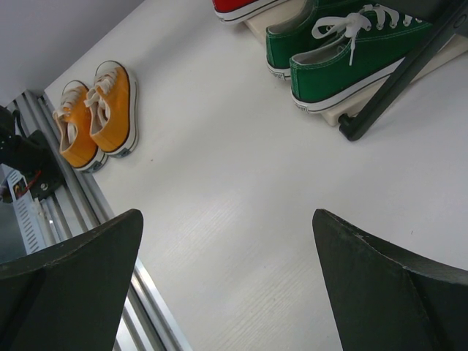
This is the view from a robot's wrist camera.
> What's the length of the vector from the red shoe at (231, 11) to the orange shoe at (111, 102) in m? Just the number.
0.270
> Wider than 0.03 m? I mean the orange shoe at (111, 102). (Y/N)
Y.
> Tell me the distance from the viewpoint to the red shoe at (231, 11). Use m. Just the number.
0.507
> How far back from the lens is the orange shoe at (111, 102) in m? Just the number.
0.515
